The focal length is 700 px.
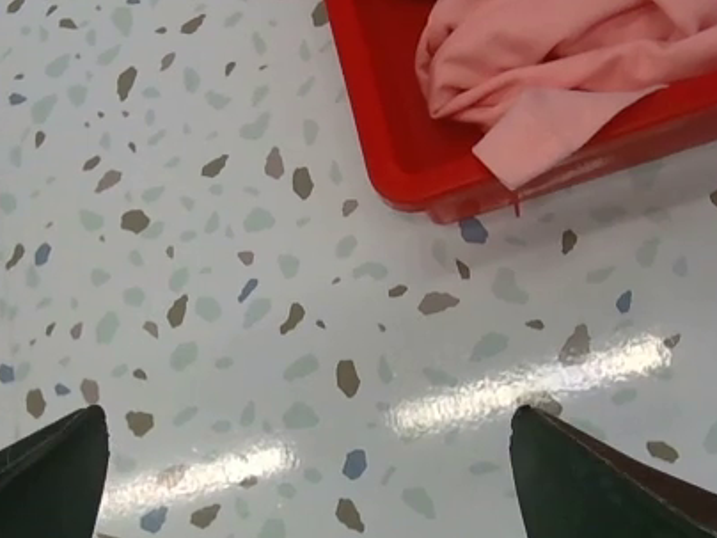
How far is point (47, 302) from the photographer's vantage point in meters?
0.437

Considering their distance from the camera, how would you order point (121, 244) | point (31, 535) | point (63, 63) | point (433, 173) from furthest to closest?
point (63, 63) > point (121, 244) > point (433, 173) > point (31, 535)

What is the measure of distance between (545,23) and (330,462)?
0.235 m

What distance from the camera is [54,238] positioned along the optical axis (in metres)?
0.450

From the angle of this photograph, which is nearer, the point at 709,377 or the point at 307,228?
the point at 709,377

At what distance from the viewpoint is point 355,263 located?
1.274 ft

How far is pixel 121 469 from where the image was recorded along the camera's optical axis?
15.25 inches

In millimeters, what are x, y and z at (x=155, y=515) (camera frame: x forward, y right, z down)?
(373, -114, 138)

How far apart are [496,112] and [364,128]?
0.231 feet

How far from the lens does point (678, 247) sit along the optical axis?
34.6cm

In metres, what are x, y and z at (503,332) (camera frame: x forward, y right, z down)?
(0.355, 0.072, 0.033)

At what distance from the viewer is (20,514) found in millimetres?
99

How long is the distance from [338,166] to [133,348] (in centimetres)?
16.2

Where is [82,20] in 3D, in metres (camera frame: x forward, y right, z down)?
(0.501, -0.196, -0.176)

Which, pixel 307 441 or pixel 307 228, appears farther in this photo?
pixel 307 228

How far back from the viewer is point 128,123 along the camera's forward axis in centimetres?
46.1

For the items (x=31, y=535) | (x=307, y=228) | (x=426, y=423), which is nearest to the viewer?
(x=31, y=535)

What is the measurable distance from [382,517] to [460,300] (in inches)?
4.63

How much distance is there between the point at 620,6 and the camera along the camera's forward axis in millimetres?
328

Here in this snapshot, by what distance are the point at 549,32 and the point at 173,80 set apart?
0.244m

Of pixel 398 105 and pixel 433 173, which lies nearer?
pixel 433 173

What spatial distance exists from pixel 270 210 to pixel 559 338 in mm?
178

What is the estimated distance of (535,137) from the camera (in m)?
0.291
